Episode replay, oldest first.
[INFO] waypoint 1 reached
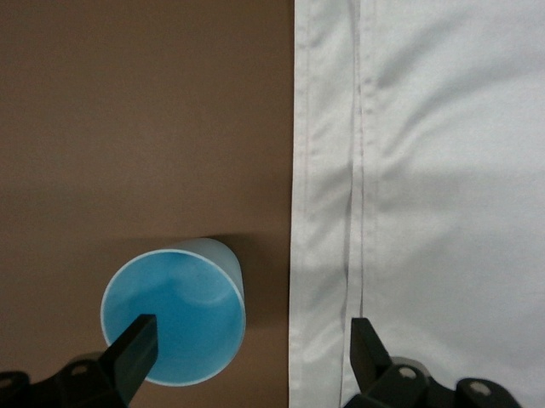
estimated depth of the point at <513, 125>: 10 in
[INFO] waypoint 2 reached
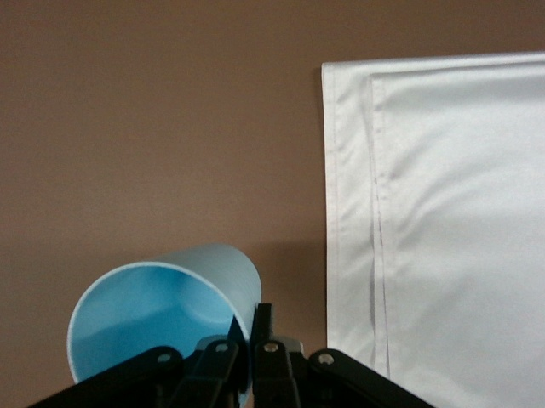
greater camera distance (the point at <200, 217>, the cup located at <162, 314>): The point at <200, 217>
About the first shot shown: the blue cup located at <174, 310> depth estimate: 9 in
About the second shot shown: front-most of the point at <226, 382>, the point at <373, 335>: The point at <226, 382>
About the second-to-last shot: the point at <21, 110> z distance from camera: 9 in
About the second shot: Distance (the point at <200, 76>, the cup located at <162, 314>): 9 in
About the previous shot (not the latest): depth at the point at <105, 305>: 7 in
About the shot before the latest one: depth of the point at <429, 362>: 10 in
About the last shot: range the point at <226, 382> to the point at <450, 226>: 11 in
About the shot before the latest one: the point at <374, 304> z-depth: 10 in
